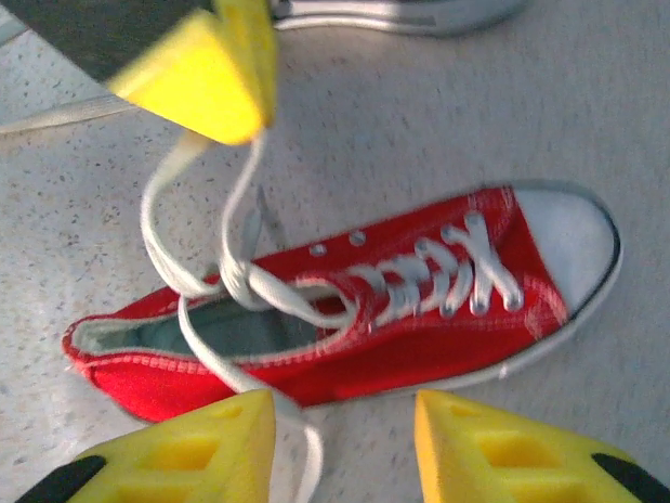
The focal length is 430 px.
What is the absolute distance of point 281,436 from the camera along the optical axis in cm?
19.8

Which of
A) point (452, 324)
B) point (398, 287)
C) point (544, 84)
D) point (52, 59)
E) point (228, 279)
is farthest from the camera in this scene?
point (544, 84)

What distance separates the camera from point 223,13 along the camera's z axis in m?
0.105

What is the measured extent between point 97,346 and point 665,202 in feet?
1.053

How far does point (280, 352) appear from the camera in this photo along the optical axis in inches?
6.17

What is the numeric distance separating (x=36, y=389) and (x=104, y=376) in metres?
0.081

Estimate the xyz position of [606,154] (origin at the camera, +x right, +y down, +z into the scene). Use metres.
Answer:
(0.179, -0.064, 0.276)

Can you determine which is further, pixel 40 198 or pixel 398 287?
pixel 40 198

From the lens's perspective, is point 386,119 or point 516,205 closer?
point 516,205

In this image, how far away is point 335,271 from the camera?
0.168 metres

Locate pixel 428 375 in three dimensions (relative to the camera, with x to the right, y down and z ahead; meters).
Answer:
(0.040, 0.054, 0.183)

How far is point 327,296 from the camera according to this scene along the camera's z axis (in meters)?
0.162

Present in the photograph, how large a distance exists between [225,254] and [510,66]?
261 millimetres

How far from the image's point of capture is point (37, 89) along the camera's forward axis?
0.261 meters

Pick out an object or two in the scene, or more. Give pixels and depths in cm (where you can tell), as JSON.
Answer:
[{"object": "lace", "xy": [149, 219]}, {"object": "shoe", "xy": [423, 314], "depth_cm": 18.1}]

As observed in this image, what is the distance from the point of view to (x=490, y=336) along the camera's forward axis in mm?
190

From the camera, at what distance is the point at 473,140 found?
0.272 m

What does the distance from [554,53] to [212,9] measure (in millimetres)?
293
